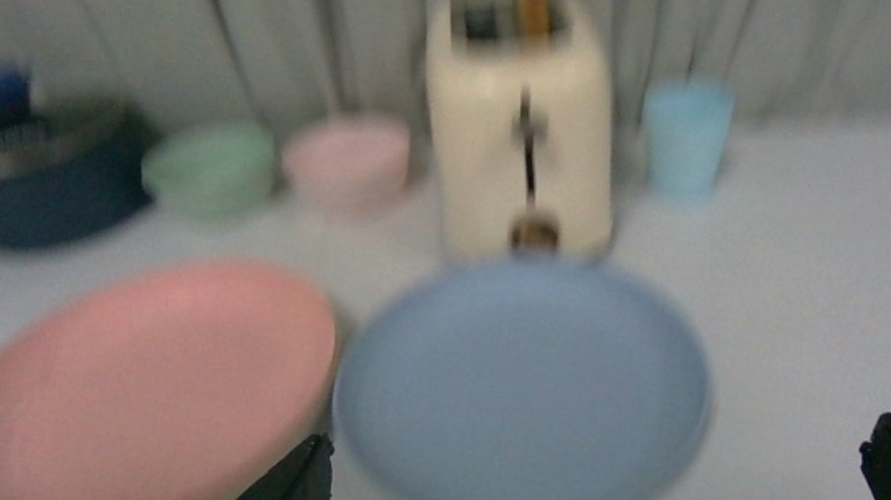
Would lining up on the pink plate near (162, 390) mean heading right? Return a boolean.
false
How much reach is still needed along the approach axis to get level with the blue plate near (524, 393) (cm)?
25.3 cm or so.
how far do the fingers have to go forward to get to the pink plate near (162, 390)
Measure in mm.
About 269 mm, forward only.
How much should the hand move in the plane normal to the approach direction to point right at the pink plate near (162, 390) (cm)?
You'd move 24.9 cm left and 20.8 cm down.
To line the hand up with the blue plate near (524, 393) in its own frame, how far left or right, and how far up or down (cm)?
Move 0.6 cm left and 19.6 cm down.
